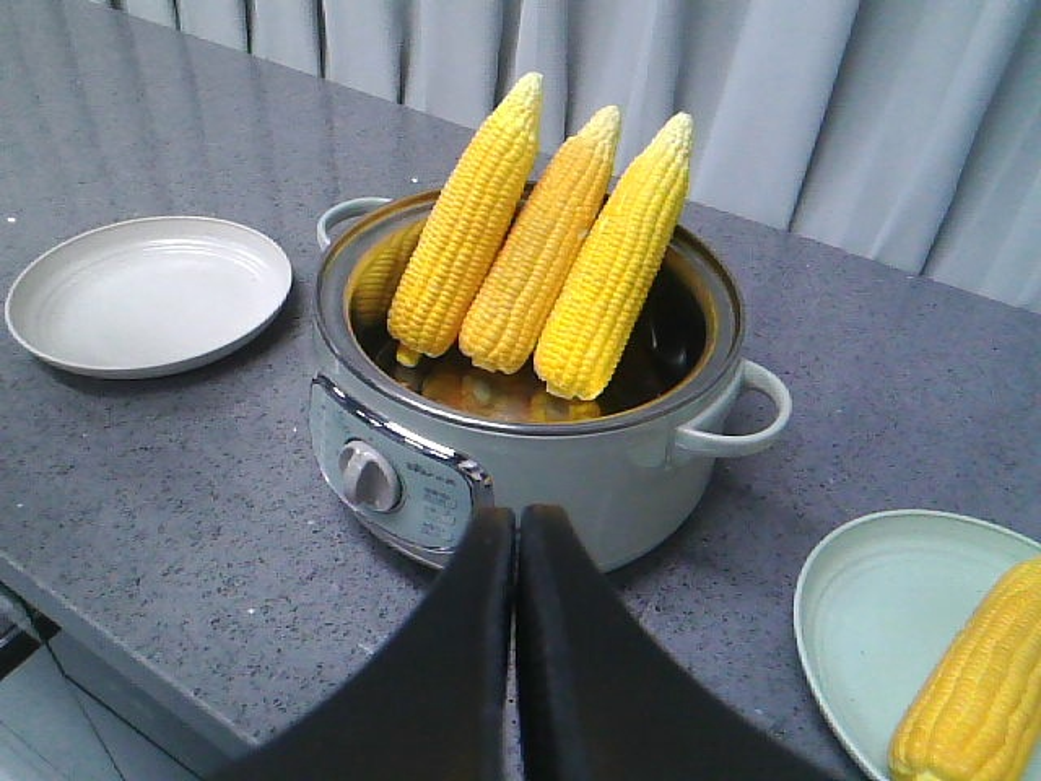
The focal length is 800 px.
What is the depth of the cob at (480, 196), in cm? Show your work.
True span ≈ 19.4 cm
Opposite edges: (402, 361), (539, 73)
Apparent span = √((539 − 402)² + (361 − 73)²) = 319 px
Depth = focal length × true span / apparent span = 800 × 19.4 / 319 = 48.7 cm
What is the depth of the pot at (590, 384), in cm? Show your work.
True span ≈ 24.0 cm
Opposite edges: (318, 373), (788, 392)
Apparent span = √((788 − 318)² + (392 − 373)²) = 470 px
Depth = focal length × true span / apparent span = 800 × 24.0 / 470 = 40.9 cm
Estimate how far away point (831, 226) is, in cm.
76.4
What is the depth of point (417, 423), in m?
0.37
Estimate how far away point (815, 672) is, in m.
0.40
